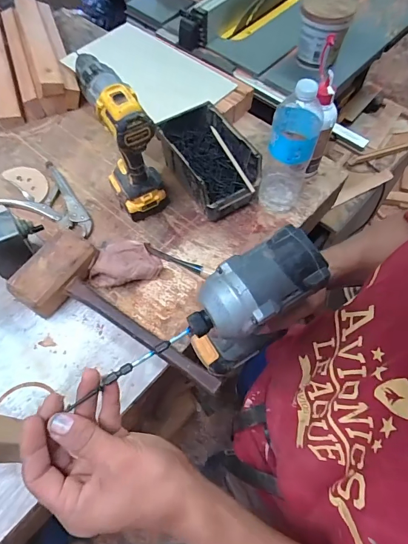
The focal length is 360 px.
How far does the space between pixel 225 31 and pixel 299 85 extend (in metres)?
0.598

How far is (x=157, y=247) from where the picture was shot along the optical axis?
702 mm

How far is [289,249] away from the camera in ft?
0.926

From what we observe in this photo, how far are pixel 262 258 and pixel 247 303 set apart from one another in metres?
0.039

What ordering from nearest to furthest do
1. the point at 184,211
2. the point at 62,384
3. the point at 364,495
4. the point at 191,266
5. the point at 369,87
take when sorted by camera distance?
the point at 364,495
the point at 62,384
the point at 191,266
the point at 184,211
the point at 369,87

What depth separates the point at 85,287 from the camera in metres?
0.606

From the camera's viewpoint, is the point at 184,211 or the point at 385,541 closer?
the point at 385,541

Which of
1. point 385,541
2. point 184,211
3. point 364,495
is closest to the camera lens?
point 385,541

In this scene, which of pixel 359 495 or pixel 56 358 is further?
pixel 56 358

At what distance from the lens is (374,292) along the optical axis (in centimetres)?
31.6

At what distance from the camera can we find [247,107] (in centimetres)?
91.0

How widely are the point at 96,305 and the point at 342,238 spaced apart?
840 millimetres

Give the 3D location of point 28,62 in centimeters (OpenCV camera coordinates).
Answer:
(-40.8, -48.5, 85.5)

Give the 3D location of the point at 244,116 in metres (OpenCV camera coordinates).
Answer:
(0.097, -0.372, 0.880)

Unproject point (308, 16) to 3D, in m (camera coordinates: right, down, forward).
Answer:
(0.235, -0.572, 0.832)

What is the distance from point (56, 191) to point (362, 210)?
2.978 ft

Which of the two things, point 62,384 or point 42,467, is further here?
point 62,384

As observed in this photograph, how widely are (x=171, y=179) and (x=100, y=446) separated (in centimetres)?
63.8

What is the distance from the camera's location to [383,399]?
0.908 feet

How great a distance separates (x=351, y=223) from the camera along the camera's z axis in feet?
3.793

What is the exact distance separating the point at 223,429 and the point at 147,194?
3.250ft

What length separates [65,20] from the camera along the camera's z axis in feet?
3.530

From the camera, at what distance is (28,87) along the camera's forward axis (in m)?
0.856
